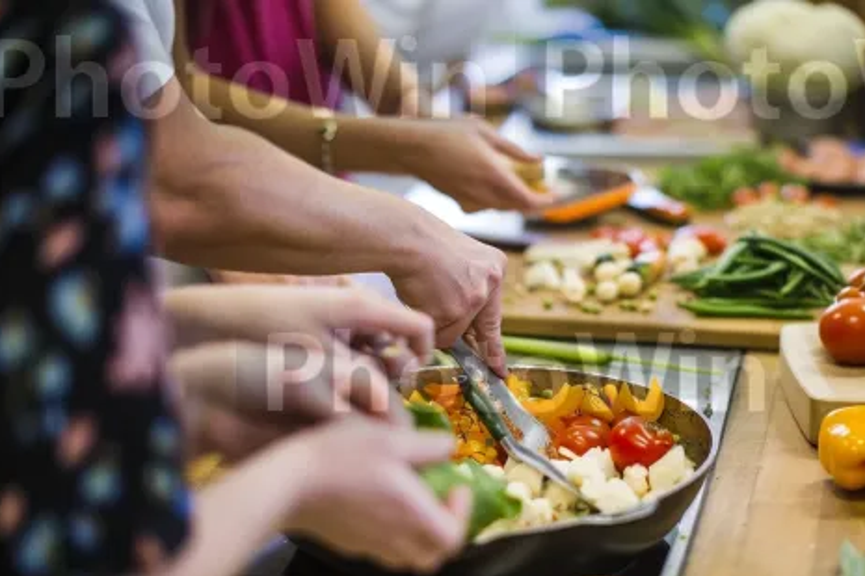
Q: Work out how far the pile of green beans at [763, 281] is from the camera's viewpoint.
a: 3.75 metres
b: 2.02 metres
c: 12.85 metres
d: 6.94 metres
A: b
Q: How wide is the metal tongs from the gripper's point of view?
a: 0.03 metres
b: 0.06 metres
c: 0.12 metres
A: a
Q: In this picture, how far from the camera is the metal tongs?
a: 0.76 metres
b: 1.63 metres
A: b
